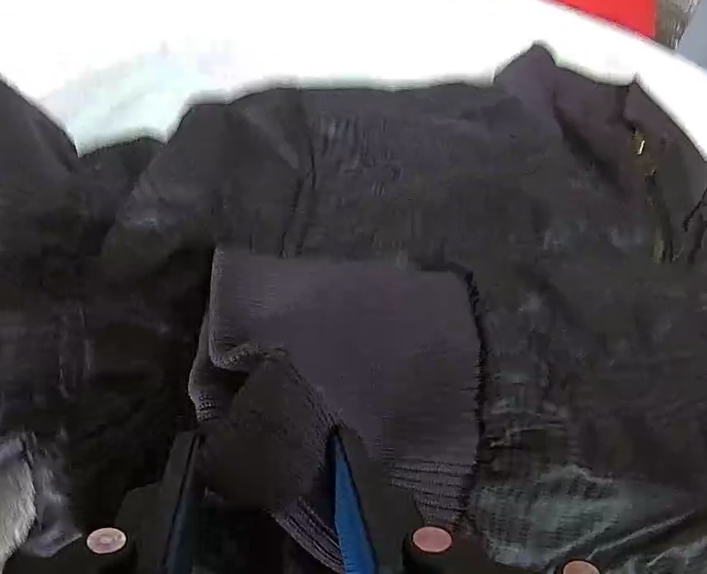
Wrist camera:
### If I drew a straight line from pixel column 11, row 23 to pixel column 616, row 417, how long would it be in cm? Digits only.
53.2

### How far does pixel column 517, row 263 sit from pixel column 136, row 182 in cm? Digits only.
15.3

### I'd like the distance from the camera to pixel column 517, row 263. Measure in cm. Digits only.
19.8

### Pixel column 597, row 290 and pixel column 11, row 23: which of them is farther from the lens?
pixel column 11, row 23

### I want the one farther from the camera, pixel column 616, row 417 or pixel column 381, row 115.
pixel column 381, row 115

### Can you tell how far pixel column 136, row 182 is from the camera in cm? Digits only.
18.0

